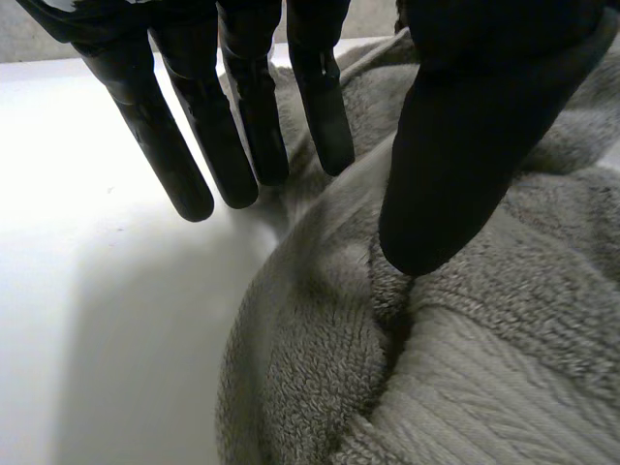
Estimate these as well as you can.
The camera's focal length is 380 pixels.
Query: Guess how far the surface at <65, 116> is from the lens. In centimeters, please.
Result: The camera is 35.2 cm from the surface at <65, 116>.
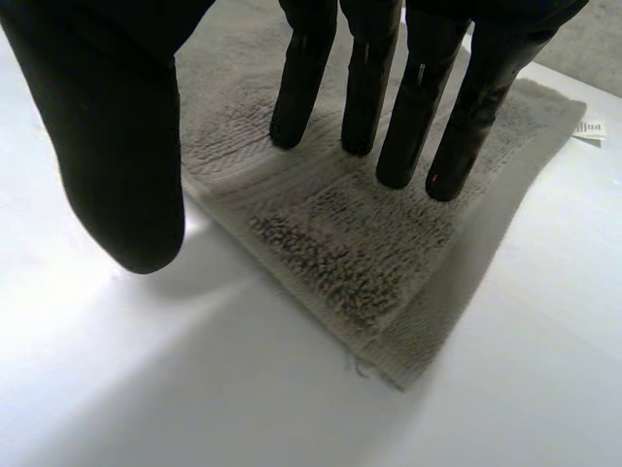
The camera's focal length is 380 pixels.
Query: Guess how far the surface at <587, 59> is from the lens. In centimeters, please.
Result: The camera is 52.5 cm from the surface at <587, 59>.
